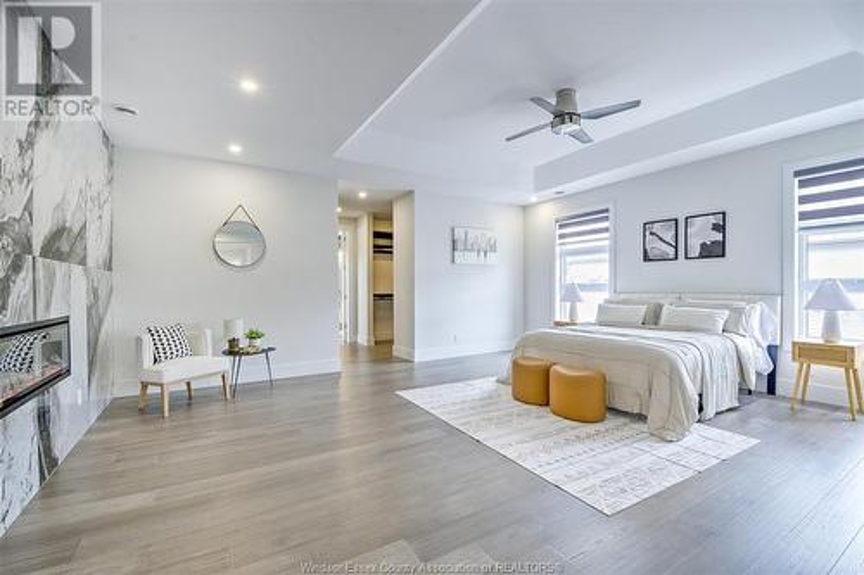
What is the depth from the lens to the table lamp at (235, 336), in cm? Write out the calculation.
Opposite edges: (233, 318), (233, 350)
Real span across the line of sight ≈ 38.0 cm
Apparent span = 350 − 318 = 32 px
Focal length ≈ 380 px
Depth = focal length × real span / apparent span = 380 × 38.0 / 32 = 451.2 cm
